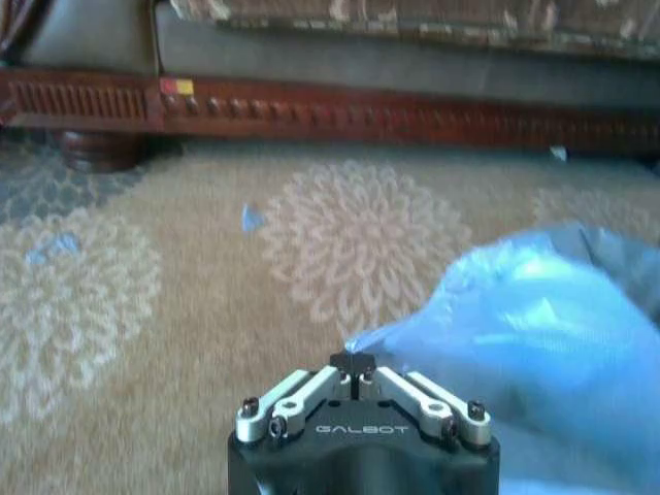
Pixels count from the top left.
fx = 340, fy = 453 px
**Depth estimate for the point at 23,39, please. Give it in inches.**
about 21.4 in

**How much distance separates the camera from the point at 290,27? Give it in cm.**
about 56.3 cm

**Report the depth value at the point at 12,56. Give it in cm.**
about 55.1 cm

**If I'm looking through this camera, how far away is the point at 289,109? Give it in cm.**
about 68.5 cm

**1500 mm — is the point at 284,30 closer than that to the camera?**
yes

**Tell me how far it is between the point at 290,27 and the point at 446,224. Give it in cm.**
about 43.3 cm

